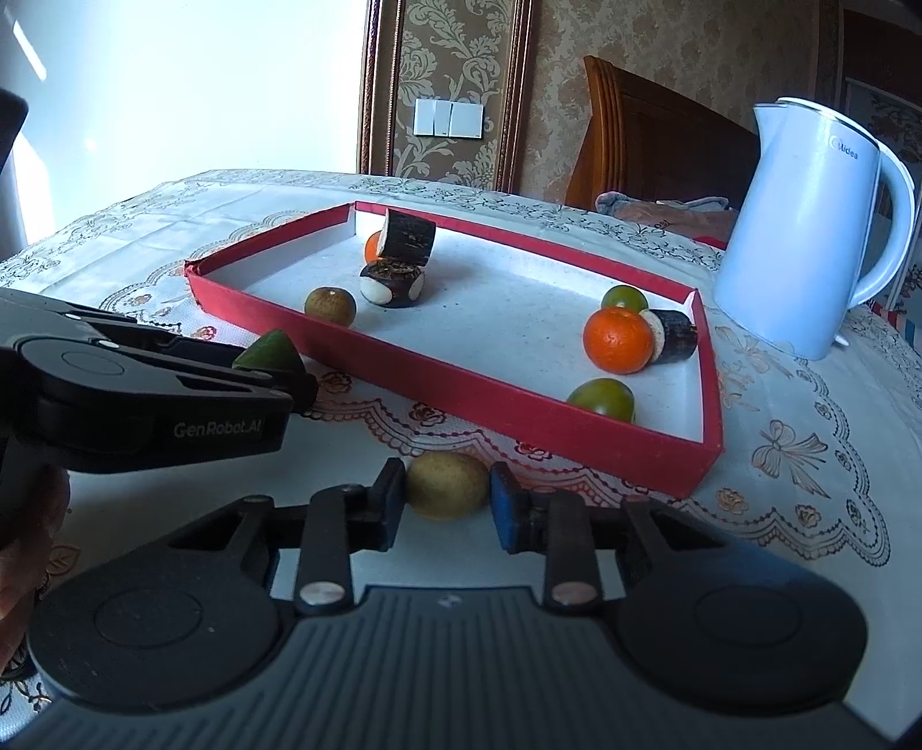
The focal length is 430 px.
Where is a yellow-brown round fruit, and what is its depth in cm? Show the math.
Position in the image: (446, 483)
Opposite edges: (447, 451), (447, 520)
Size in pixels = 520 − 451 = 69 px
Actual size ≈ 2.3 cm
Distance = focal length × actual size ÷ size in pixels = 430 × 2.3 ÷ 69 = 14.3 cm
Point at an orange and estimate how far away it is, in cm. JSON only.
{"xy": [616, 334], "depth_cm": 22.9}
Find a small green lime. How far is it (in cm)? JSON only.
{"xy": [622, 295], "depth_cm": 27.1}
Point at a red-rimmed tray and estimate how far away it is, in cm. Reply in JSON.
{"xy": [488, 347], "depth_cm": 25.4}
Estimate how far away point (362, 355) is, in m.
0.205
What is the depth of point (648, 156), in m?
1.112
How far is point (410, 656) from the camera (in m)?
0.044
